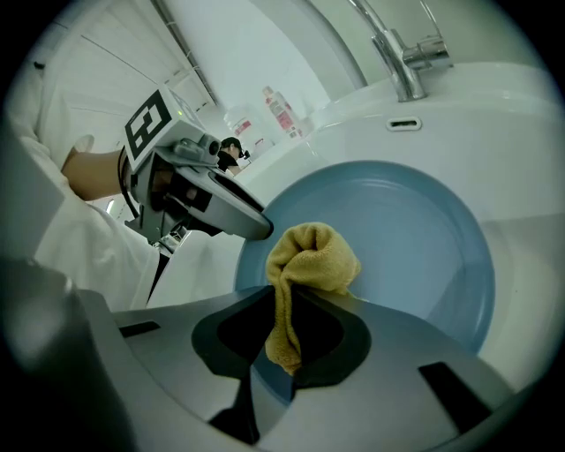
The distance from the camera to the yellow cloth @ <309, 261> is 97mm.
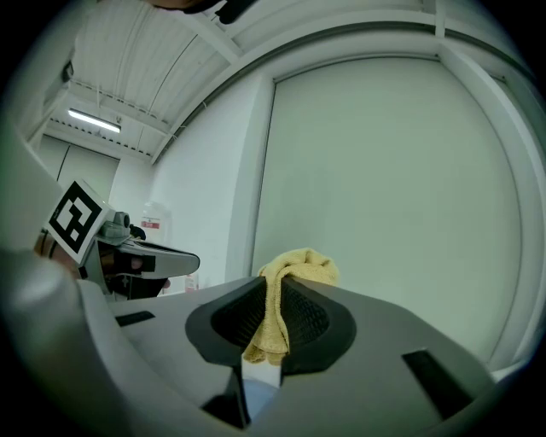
The distance from the camera to pixel <257, 219> is 755mm.
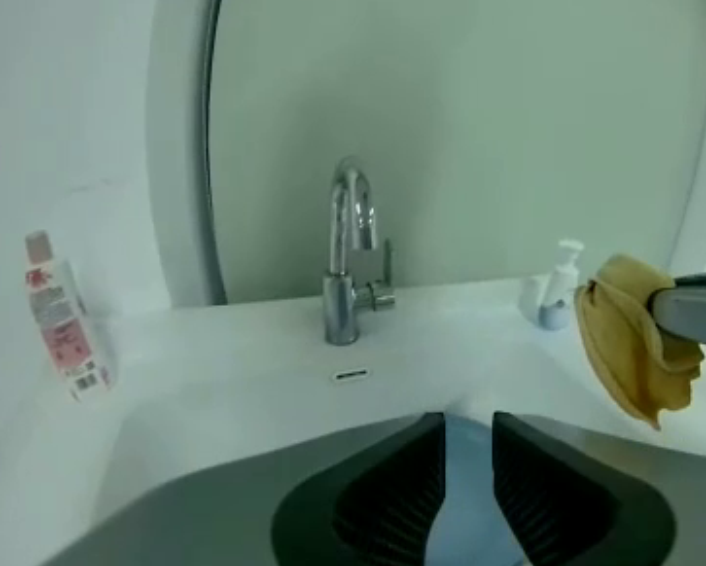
The distance from the camera to pixel <487, 407> is 445mm.
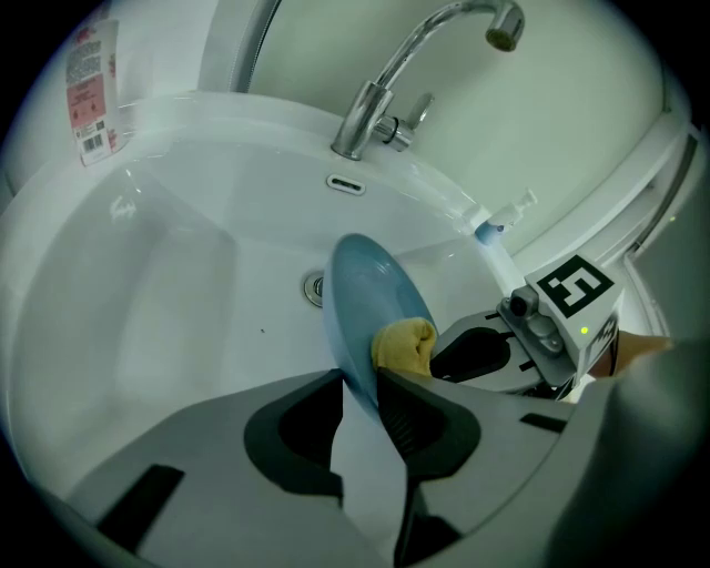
The distance from the camera to the yellow cloth @ <404, 344> is 126mm.
